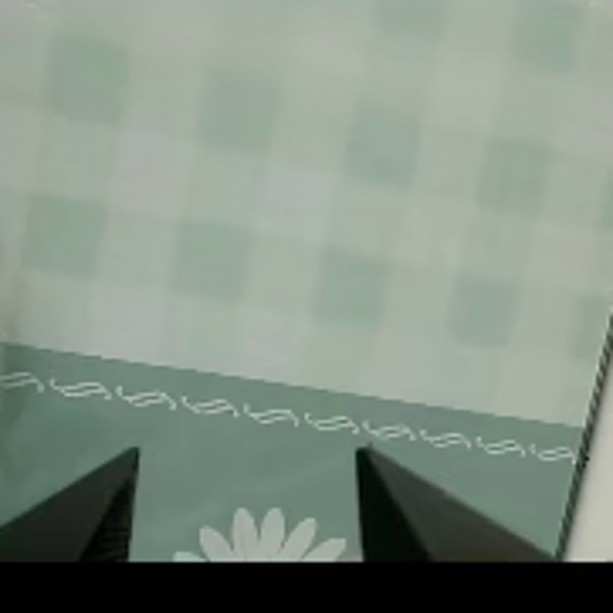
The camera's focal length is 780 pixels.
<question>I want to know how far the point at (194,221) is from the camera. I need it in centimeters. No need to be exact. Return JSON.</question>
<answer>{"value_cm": 43}</answer>
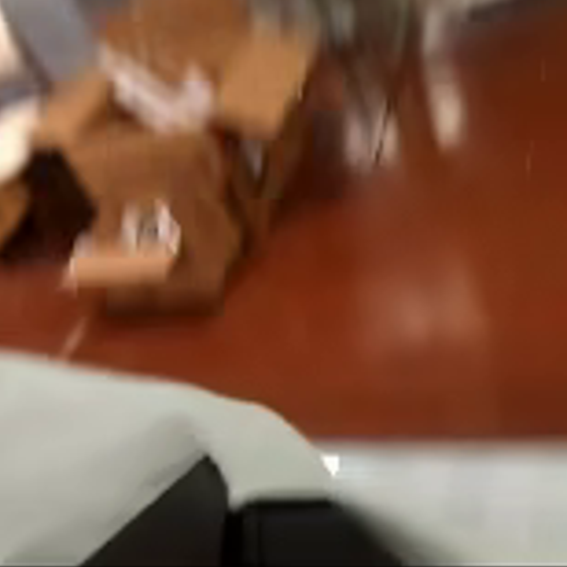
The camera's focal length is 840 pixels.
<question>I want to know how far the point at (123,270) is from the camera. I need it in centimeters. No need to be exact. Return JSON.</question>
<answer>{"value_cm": 205}</answer>
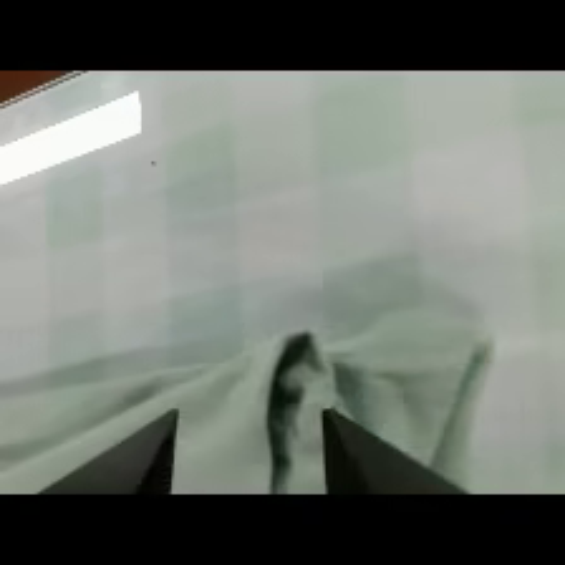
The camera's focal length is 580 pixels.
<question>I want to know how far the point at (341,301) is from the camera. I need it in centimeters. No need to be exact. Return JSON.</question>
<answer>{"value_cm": 24}</answer>
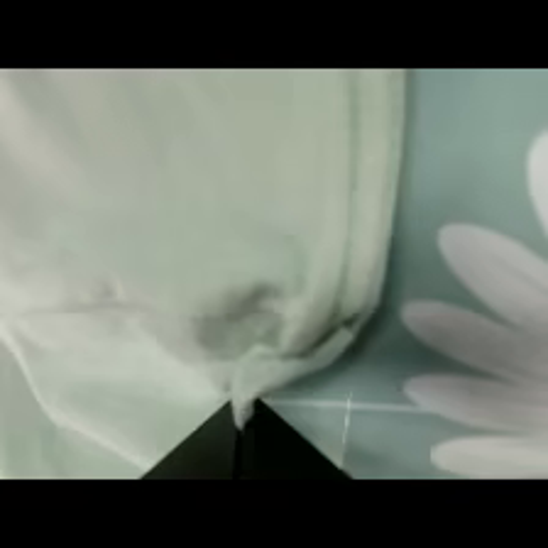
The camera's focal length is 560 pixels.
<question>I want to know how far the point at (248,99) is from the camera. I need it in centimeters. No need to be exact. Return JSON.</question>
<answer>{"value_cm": 12}</answer>
